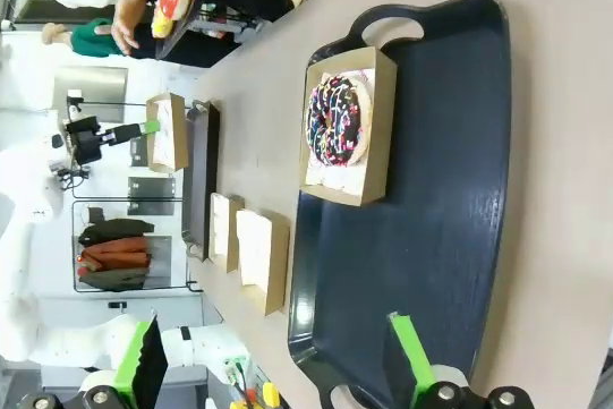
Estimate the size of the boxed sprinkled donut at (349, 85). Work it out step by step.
True size: about 15.1 cm
Opposite edges: (341, 203), (353, 51)
Size in pixels = sqrt((353 - 341)^2 + (203 - 51)^2) = 152 px
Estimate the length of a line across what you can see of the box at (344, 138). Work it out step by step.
True size: about 15.0 cm
Opposite edges: (339, 201), (353, 50)
Size in pixels = sqrt((353 - 339)^2 + (201 - 50)^2) = 152 px
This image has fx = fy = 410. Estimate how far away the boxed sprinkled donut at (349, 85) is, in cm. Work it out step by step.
Depth = focal length * true size / size in pixels = 410 * 15.1 / 152 = 40.7 cm
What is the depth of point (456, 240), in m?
0.297
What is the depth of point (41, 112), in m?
3.688
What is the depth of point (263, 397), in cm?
103.8
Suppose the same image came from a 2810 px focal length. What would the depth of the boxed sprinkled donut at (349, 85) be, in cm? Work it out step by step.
Depth = focal length * true size / size in pixels = 2810 * 15.1 / 152 = 279.2 cm
